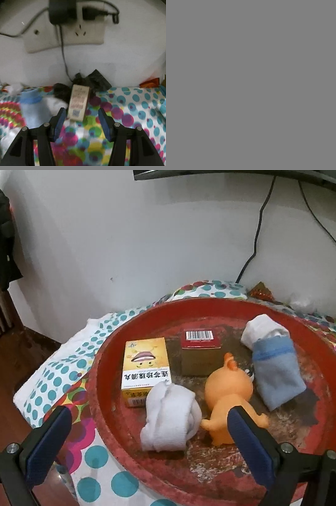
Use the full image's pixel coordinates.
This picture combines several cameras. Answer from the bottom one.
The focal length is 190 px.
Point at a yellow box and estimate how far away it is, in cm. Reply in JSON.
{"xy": [145, 369], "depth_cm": 20.1}
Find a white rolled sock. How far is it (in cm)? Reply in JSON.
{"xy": [170, 425], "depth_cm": 13.3}
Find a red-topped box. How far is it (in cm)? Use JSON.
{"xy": [198, 351], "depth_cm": 20.2}
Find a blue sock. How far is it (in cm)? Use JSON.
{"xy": [275, 376], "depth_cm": 16.2}
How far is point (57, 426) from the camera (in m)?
0.087
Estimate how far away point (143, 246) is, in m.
0.513
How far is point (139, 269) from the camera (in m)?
0.574
